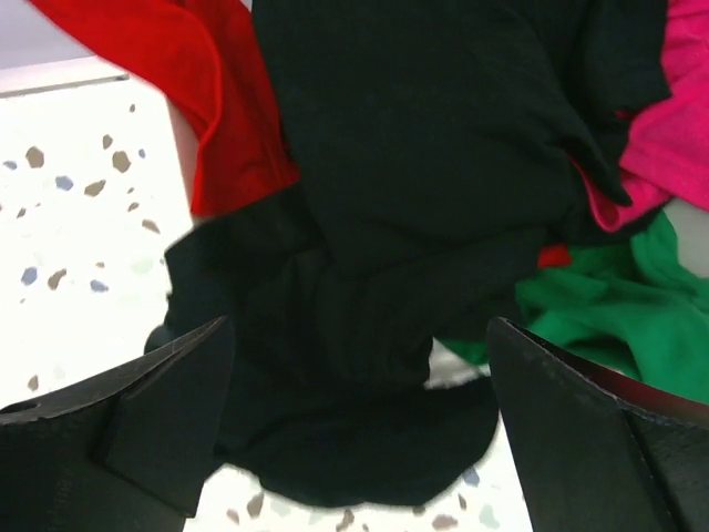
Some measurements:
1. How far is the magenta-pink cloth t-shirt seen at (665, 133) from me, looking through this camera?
The magenta-pink cloth t-shirt seen at (665, 133) sits about 276 millimetres away.
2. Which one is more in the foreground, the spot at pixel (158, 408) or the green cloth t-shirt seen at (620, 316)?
Closer: the spot at pixel (158, 408)
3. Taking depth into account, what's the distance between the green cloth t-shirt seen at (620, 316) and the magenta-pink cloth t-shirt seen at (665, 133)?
My estimate is 133 millimetres.
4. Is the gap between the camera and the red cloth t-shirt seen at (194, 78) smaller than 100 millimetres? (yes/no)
No.
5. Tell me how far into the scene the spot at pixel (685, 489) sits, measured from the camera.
Somewhere near 59 millimetres.
